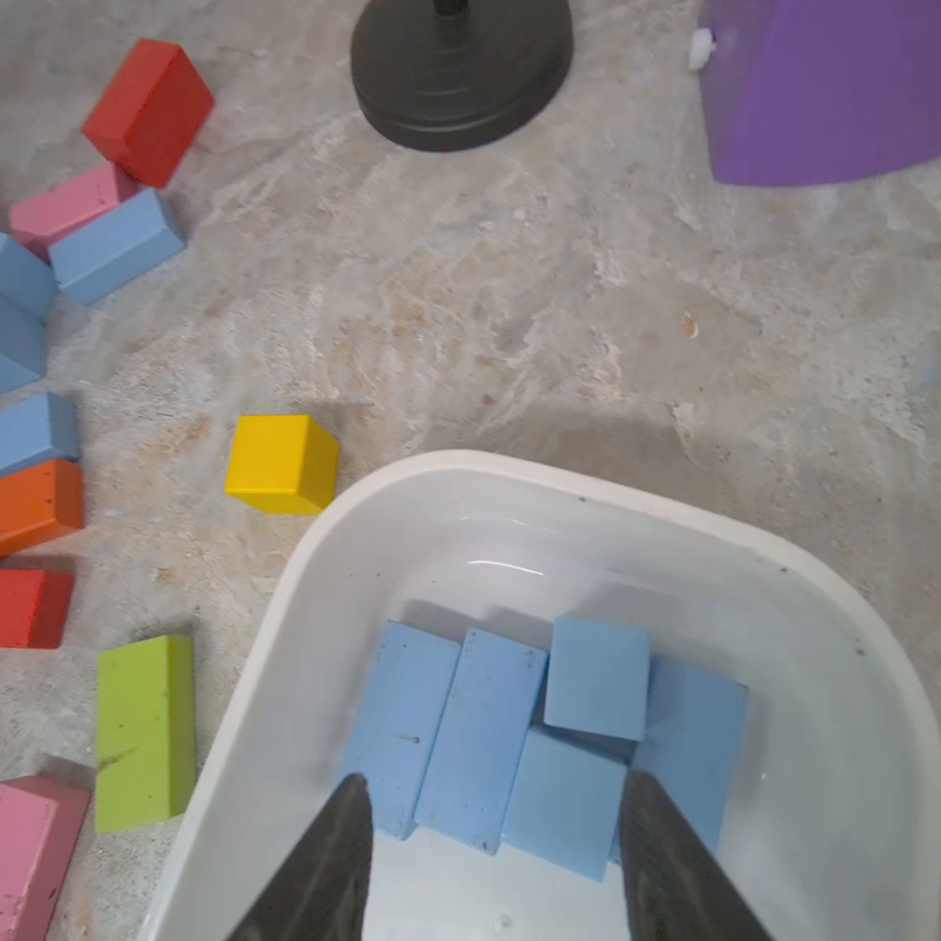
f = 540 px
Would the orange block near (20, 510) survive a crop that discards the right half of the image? Yes.
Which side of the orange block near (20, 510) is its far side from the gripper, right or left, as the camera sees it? Left.
